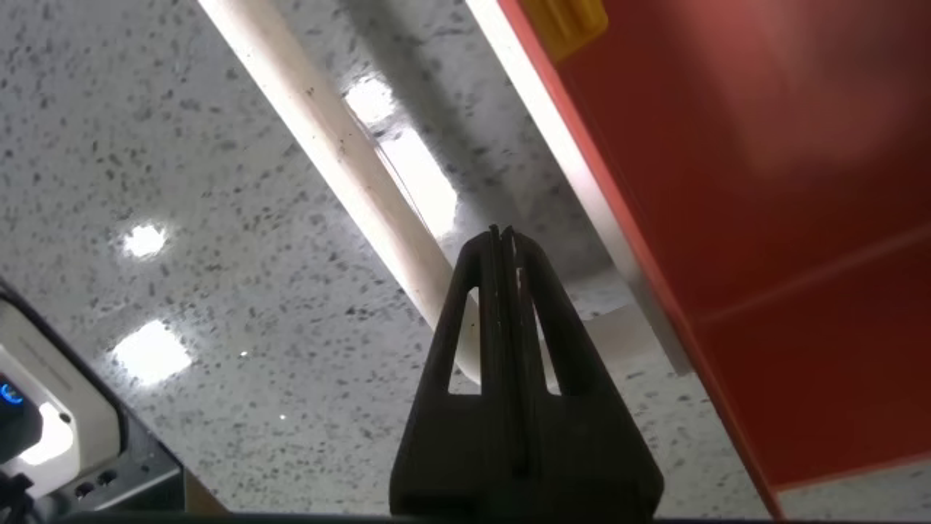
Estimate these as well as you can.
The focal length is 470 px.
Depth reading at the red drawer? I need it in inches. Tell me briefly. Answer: About 5.0 inches.
